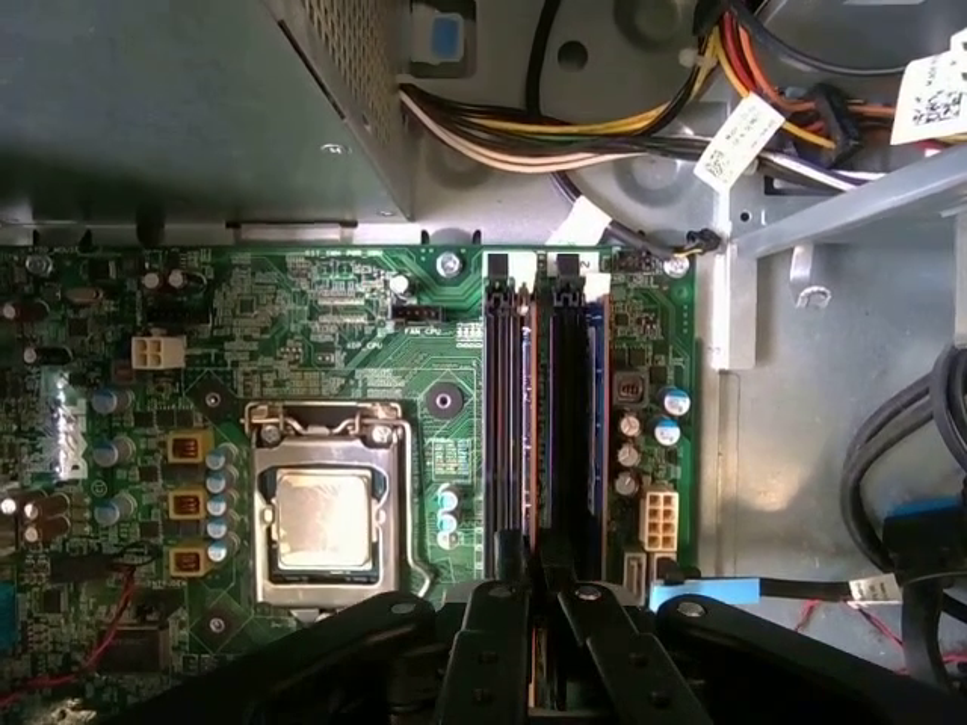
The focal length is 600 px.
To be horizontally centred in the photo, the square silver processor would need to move right.
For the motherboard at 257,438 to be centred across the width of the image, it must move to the right.
